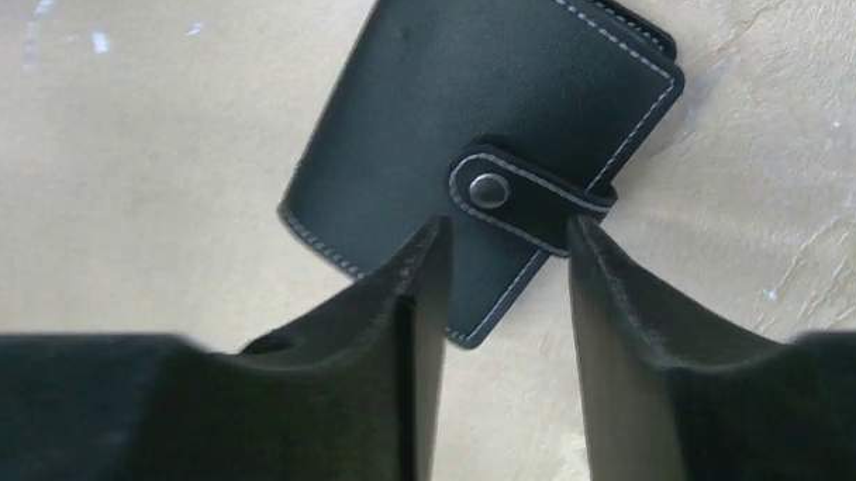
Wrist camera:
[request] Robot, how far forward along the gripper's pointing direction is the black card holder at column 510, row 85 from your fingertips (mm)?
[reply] ~30 mm.
